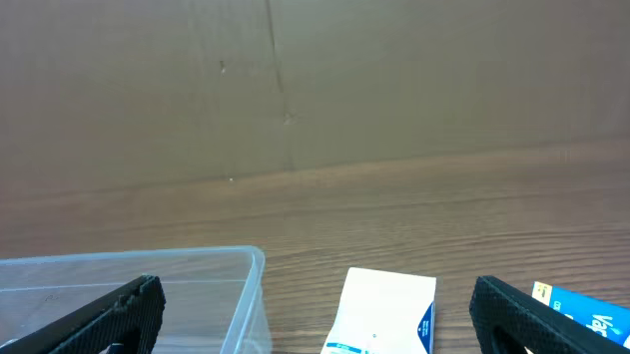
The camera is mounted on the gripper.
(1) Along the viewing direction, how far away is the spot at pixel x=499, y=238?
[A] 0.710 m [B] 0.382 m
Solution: B
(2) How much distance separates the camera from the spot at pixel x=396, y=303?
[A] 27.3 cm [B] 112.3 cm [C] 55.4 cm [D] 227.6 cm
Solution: A
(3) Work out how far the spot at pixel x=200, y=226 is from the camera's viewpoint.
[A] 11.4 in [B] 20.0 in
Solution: B
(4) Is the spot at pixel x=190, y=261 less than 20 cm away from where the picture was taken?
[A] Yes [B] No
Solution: B
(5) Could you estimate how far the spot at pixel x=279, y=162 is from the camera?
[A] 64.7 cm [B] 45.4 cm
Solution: A
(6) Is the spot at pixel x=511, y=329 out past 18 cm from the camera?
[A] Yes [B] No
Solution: B
